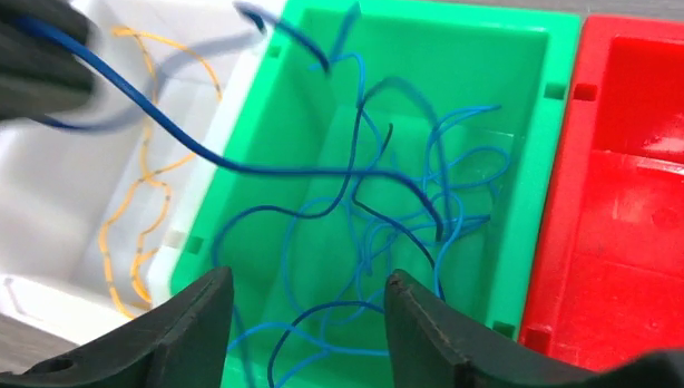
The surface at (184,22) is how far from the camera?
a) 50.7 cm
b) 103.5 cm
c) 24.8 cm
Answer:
c
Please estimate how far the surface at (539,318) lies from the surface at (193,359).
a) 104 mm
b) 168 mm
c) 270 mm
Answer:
a
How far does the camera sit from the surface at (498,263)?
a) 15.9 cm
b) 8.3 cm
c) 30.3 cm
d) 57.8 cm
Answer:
a
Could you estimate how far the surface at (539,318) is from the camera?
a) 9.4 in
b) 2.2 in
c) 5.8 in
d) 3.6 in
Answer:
c
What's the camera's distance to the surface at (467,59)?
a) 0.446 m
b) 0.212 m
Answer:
b
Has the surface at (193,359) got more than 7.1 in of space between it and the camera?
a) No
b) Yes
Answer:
a
